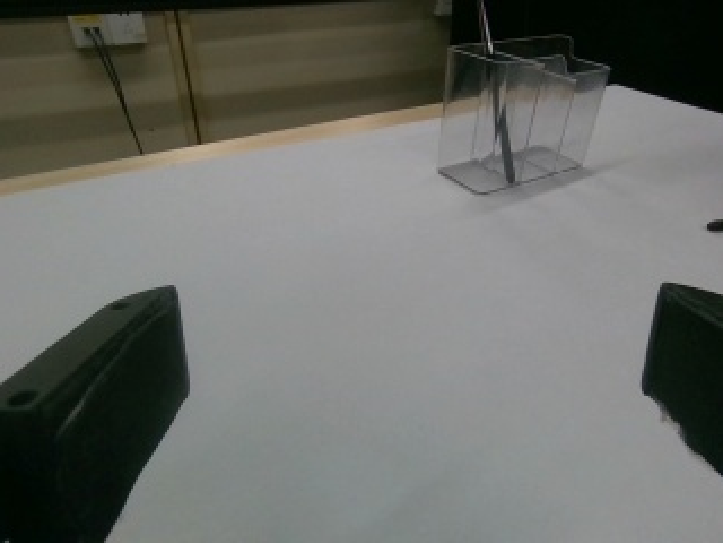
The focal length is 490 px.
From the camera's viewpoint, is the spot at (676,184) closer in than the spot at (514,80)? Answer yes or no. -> no
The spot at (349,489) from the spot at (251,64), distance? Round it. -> approximately 148 cm
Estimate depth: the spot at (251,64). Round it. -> approximately 145 cm
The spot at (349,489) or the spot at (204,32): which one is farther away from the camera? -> the spot at (204,32)
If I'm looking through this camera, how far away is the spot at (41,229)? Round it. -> approximately 33 cm
